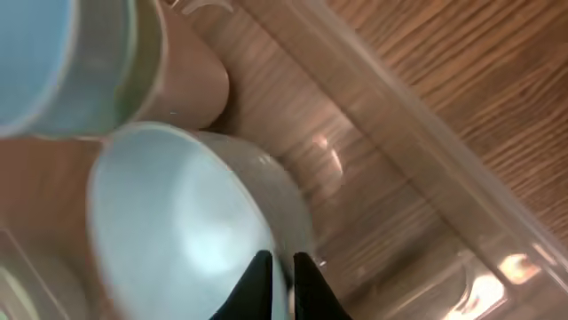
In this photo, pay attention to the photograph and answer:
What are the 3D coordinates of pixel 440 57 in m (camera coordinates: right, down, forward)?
(0.093, -0.062, 0.172)

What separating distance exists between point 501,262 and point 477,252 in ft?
0.047

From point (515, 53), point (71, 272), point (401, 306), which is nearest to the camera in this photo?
point (515, 53)

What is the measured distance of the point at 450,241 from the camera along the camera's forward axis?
6.91 inches

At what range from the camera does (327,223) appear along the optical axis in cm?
19.3

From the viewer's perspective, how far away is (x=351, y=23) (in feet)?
0.598

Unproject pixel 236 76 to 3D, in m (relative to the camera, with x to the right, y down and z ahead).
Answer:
(-0.034, -0.059, 0.203)

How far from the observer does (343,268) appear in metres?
0.192

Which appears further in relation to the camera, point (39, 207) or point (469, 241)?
point (39, 207)

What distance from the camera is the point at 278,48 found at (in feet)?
0.637

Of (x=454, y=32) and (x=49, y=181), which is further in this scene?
(x=49, y=181)

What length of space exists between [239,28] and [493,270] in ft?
0.735

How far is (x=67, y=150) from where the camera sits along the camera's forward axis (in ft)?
0.796

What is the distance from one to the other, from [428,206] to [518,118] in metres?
0.071

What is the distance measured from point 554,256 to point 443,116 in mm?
101

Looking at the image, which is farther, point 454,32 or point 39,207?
point 39,207

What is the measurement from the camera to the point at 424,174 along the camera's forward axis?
0.581ft

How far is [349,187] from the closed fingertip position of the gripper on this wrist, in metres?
0.104

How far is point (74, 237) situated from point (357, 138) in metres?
0.250

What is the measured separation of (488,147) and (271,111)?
5.32 inches

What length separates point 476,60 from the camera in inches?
6.58

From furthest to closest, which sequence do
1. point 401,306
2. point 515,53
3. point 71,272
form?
point 71,272
point 401,306
point 515,53

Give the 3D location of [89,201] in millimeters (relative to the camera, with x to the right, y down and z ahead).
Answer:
(-165, 34, 240)

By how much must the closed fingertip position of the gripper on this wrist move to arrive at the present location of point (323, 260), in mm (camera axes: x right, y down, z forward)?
(27, 34, 99)

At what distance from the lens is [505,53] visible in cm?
16.4

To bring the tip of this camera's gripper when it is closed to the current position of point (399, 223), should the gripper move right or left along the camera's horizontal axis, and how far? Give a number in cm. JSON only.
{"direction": "right", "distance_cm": 7.3}

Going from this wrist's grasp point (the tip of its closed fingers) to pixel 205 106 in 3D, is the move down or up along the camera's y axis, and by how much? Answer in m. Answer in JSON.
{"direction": "up", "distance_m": 0.066}
